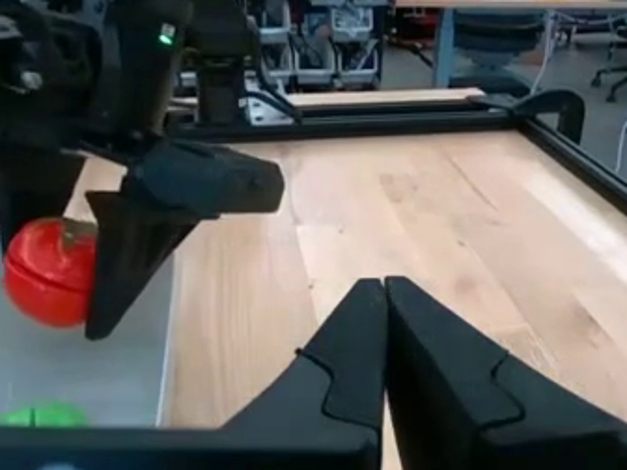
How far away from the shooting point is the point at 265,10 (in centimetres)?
214.5

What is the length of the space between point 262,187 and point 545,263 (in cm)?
30.2

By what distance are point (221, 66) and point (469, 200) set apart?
0.309 meters

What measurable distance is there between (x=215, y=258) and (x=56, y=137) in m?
0.225

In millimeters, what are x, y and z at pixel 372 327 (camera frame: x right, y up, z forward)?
(8, -12, 82)

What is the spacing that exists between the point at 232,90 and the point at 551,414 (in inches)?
25.70

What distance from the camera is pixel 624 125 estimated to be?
3154 mm

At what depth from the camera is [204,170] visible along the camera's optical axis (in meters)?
0.226

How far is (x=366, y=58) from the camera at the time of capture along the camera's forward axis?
7.370ft

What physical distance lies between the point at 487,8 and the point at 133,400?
216.2cm

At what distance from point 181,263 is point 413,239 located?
186 mm

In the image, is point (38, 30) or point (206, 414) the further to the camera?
point (206, 414)

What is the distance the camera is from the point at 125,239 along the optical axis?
0.845 ft

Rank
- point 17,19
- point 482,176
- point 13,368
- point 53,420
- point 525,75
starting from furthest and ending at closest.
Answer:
1. point 525,75
2. point 482,176
3. point 13,368
4. point 53,420
5. point 17,19

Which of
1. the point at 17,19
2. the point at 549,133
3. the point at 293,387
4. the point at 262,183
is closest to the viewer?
the point at 293,387

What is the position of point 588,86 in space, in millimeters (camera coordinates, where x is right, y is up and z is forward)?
(1712, 924, 3664)

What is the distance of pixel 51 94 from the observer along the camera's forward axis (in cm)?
23.3

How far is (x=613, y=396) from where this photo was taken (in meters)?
0.345

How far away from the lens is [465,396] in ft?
0.210

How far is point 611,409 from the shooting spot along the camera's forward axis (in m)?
0.337

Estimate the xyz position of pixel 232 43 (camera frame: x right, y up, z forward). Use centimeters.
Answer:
(-8.7, 20.4, 63.3)

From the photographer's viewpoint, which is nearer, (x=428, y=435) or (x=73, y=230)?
(x=428, y=435)

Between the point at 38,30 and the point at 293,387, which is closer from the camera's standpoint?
the point at 293,387
